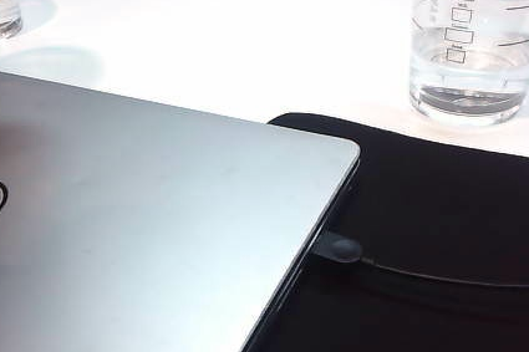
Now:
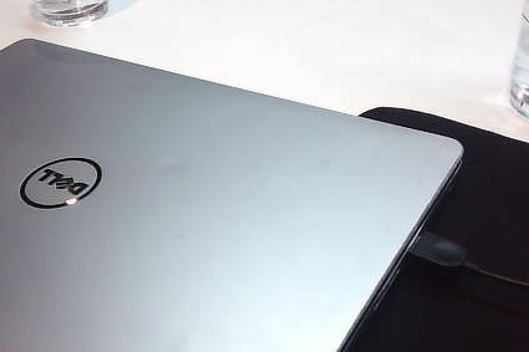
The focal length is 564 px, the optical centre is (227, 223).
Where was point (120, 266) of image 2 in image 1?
[25, 287]
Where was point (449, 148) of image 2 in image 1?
[346, 149]
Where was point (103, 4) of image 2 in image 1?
[17, 21]
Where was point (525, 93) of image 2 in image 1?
[422, 93]
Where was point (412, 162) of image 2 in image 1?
[313, 165]
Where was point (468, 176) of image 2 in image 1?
[369, 175]
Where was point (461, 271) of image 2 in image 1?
[359, 267]
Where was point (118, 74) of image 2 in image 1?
[29, 91]
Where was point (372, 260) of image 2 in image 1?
[274, 262]
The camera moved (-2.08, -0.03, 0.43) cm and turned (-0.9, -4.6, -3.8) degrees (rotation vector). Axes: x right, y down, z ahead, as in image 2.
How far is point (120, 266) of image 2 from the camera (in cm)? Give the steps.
Match in image 1: (25, 287)
Lens distortion: small
With the camera's turn undone = (25, 287) rotated by (0.9, 4.6, 3.8) degrees = (72, 265)
Shift in x = 72 - 120 = -48 px
Pixels from centre = 72 - 227 = -155 px
Depth = (focal length * move right - pixels from centre * move ahead) / shift = (564 * (-2.08) - (-155) * 0.43) / (-48) = (-1173.12 - (-66.65)) / (-48) = -1106.47 / (-48) = 23.1 cm
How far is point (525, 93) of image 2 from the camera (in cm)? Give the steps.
Match in image 1: (422, 93)
Lens distortion: small
With the camera's turn undone = (422, 93) rotated by (0.9, 4.6, 3.8) degrees = (484, 94)
Shift in x = 484 - 525 = -41 px
Pixels from centre = 484 - 227 = 257 px
Depth = (focal length * move right - pixels from centre * move ahead) / shift = (564 * (-2.08) - 257 * 0.43) / (-41) = (-1173.12 - 110.51) / (-41) = -1283.63 / (-41) = 31.3 cm
